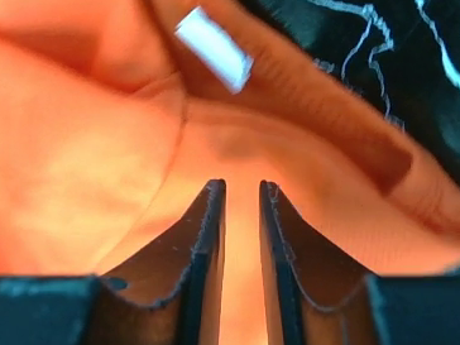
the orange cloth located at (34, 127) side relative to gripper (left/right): left
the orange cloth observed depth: 17.2 centimetres
